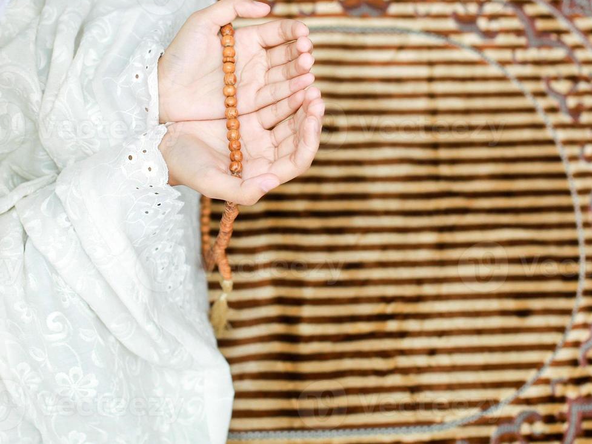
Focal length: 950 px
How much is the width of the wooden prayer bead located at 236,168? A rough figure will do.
12 millimetres
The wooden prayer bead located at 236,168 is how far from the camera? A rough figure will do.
849 millimetres
